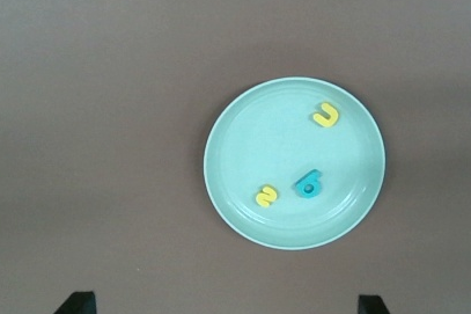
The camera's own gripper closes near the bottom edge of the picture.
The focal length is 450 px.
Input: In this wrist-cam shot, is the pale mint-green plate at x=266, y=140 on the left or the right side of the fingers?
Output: right
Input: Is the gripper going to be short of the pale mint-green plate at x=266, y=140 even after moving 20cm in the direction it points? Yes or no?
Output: yes
